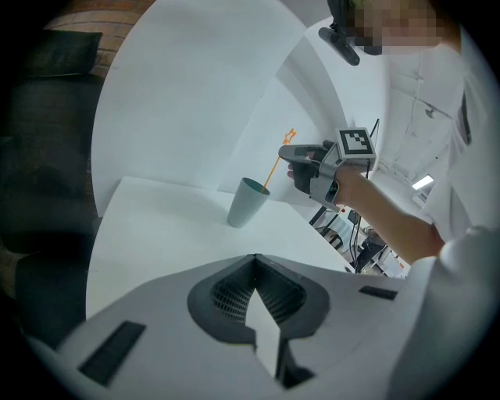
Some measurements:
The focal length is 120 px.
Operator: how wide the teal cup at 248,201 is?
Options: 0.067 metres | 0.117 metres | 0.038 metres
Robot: 0.067 metres
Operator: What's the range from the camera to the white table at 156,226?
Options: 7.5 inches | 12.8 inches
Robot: 7.5 inches
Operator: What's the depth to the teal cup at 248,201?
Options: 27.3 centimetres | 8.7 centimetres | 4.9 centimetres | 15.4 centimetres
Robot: 27.3 centimetres
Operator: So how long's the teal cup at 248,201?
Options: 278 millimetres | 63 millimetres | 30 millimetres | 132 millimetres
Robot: 132 millimetres
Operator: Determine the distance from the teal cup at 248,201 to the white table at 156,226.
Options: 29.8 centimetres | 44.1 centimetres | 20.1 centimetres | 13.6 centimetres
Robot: 20.1 centimetres
